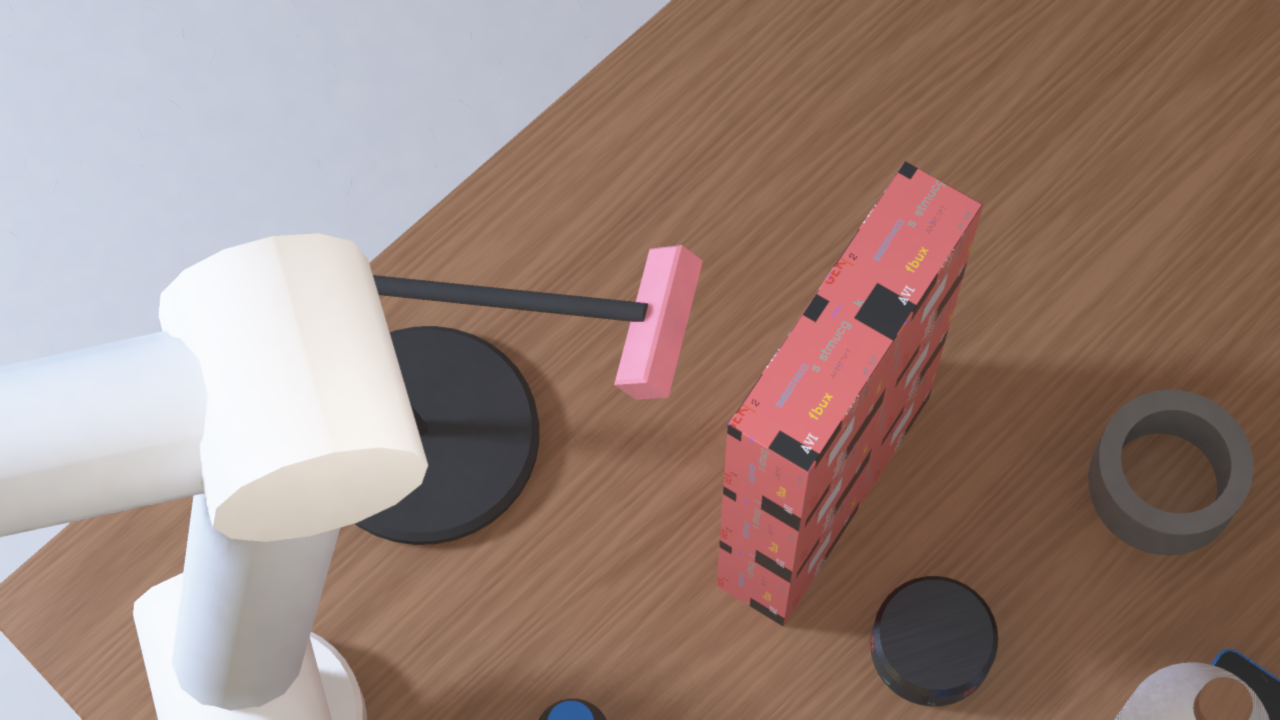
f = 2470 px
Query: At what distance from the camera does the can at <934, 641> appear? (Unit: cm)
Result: 167 cm
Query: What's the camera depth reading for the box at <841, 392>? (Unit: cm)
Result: 143 cm
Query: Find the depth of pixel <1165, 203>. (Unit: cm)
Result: 183 cm
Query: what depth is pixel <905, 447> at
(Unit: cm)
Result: 176 cm
